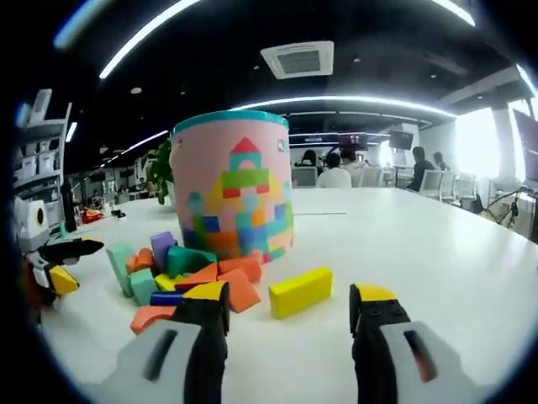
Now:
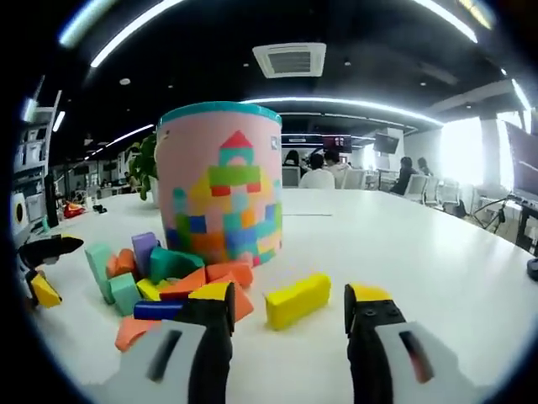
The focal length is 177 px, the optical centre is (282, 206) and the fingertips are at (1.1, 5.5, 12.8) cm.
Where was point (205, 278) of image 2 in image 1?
[217, 272]
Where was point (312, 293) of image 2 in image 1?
[315, 286]
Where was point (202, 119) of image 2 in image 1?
[211, 128]
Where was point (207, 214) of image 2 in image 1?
[220, 215]
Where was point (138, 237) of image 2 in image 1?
[156, 237]
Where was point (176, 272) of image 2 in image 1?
[192, 267]
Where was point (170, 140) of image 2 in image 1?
[183, 149]
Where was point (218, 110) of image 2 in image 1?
[226, 119]
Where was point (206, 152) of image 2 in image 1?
[217, 158]
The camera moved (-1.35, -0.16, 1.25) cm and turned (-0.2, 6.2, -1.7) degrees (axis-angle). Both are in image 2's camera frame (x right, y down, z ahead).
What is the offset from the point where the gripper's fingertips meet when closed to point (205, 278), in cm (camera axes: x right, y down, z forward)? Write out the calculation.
Match in image 1: (217, 272)
Lens distortion: too large to triangulate
Depth by eye ≈ 14.6 cm
Right of the camera ≈ -7.3 cm
Down from the camera ≈ 6.8 cm
From the fingertips = (right, down, depth) - fingertips = (-7.3, 6.8, 14.6) - (1.1, 5.5, 12.8) = (-8.4, 1.3, 1.8) cm
Between the fingers? no
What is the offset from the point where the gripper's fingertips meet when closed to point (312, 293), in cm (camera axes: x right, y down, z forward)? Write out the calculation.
Match in image 1: (315, 286)
Lens distortion: small
Corrected for the turn = (315, 286) rotated by (0.2, -6.2, 1.7) degrees = (293, 285)
Parallax in x = 293 - 312 = -19 px
Pixels from centre = 293 - 282 = 11 px
Depth = (focal length · move right - pixels from centre · move ahead) / parallax = (177 · (-1.35) - 11 · 1.25) / (-19) = (-238.95 - 13.75) / (-19) = -252.7 / (-19) = 13.3 cm
Right of the camera ≈ 2.5 cm
Down from the camera ≈ 7.2 cm
From the fingertips = (right, down, depth) - fingertips = (2.5, 7.2, 13.3) - (1.1, 5.5, 12.8) = (1.4, 1.7, 0.5) cm
Between the fingers? maybe
